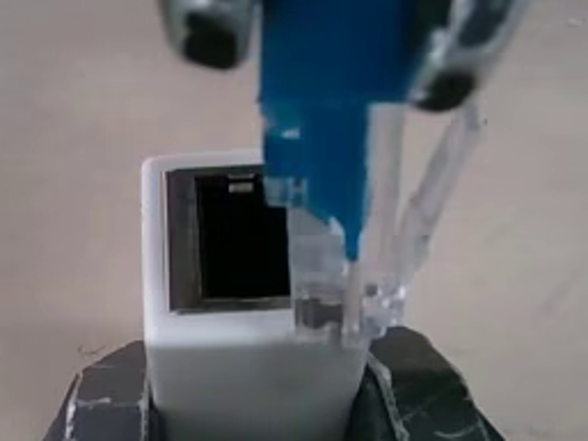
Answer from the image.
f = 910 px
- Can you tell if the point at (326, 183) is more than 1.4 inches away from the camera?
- yep
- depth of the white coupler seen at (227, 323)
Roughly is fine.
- 3 inches
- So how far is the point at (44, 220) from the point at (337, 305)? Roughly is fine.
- 2 inches
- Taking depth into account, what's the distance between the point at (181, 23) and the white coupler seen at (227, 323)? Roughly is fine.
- 1 inch
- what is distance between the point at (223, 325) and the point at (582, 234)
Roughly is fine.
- 2 inches
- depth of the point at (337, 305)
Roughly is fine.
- 3 inches
